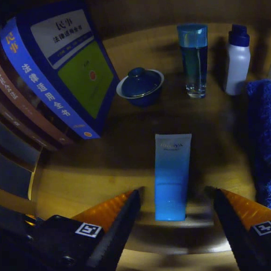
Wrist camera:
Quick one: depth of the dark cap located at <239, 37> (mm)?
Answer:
Somewhere near 115 millimeters.
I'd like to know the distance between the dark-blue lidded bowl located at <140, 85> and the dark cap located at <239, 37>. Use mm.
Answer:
They're about 153 millimeters apart.
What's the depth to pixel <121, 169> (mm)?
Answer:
195 millimeters, roughly.
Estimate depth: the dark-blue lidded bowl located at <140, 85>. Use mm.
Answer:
About 207 millimeters.
